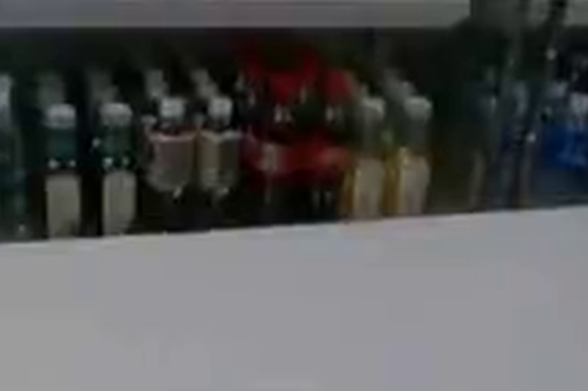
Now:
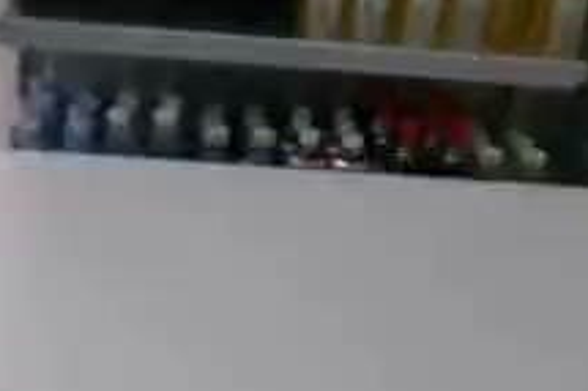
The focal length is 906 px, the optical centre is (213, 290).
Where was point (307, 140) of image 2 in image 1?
[170, 113]
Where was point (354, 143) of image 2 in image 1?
[222, 109]
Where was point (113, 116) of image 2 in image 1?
out of view
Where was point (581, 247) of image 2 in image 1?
out of view
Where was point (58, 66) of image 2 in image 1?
out of view
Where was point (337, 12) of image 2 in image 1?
out of view
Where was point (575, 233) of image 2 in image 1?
out of view
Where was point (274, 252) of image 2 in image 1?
out of view
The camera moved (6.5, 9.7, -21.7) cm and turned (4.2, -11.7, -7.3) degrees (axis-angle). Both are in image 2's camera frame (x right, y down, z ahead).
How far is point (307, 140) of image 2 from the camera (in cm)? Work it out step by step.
Same point in image 1: (170, 113)
Lens distortion: small
Corrected for the turn = (170, 113) rotated by (-4.2, 11.7, 7.3) degrees = (374, 187)
Shift in x = 374 - 307 = 67 px
Pixels from centre = 374 - 213 = 161 px
Depth = (focal length * move right - pixels from centre * move ahead) / shift = (906 * 6.5 - 161 * (-21.7)) / 67 = (5889 - (-3493.7)) / 67 = 9382.7 / 67 = 140.0 cm
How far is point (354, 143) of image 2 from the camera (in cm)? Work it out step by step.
Same point in image 1: (222, 109)
Lens distortion: small
Corrected for the turn = (222, 109) rotated by (-4.2, 11.7, 7.3) degrees = (428, 188)
Shift in x = 428 - 354 = 74 px
Pixels from centre = 428 - 213 = 215 px
Depth = (focal length * move right - pixels from centre * move ahead) / shift = (906 * 6.5 - 215 * (-21.7)) / 74 = (5889 - (-4665.5)) / 74 = 10554.5 / 74 = 142.6 cm
